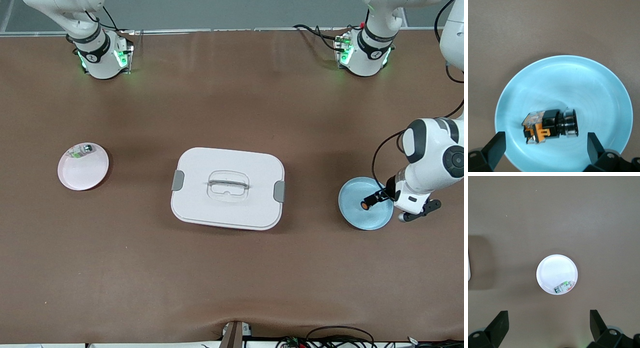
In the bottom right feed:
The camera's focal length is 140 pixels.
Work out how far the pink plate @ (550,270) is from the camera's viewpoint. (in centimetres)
Approx. 63.1 cm

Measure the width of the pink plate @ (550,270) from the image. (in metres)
Approx. 0.187 m

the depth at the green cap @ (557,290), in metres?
Approx. 0.618 m

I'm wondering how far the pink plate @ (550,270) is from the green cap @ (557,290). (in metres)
Approx. 0.096 m

